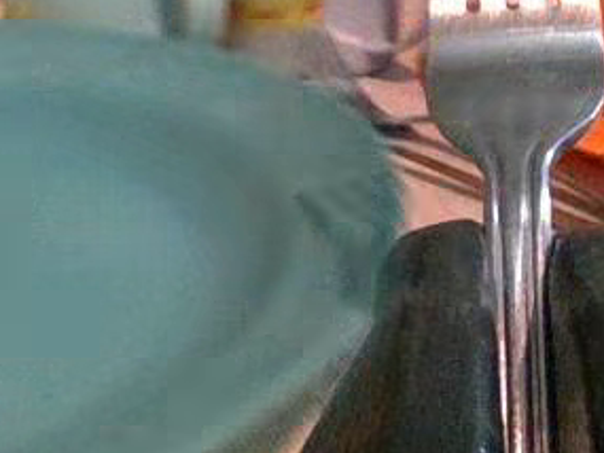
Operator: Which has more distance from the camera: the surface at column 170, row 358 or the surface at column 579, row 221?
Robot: The surface at column 579, row 221
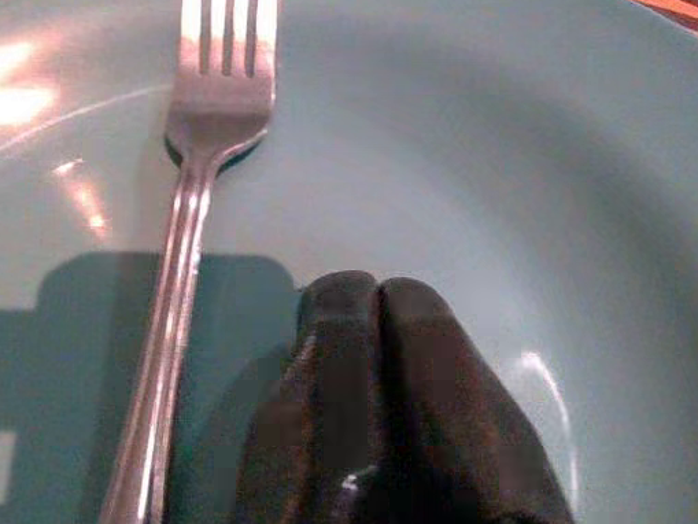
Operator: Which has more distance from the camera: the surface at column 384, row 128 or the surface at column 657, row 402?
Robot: The surface at column 384, row 128
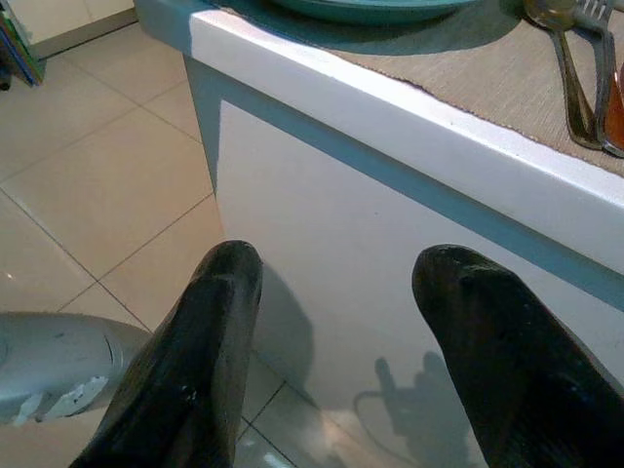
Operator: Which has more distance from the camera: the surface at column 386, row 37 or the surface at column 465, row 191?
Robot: The surface at column 386, row 37
